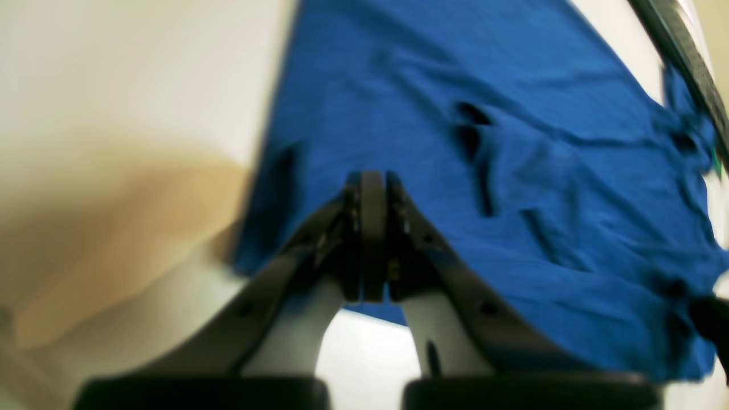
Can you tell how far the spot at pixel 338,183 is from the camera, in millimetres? It's about 175 millimetres away.
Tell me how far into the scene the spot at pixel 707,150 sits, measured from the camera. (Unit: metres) Around 0.479 metres.
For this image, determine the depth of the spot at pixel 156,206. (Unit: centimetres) Around 13.6 centimetres.
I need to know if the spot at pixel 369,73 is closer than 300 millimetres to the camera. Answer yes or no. Yes.
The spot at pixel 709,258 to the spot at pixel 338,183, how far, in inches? Roughly 21.3 inches in a straight line.
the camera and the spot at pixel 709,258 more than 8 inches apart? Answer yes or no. Yes.
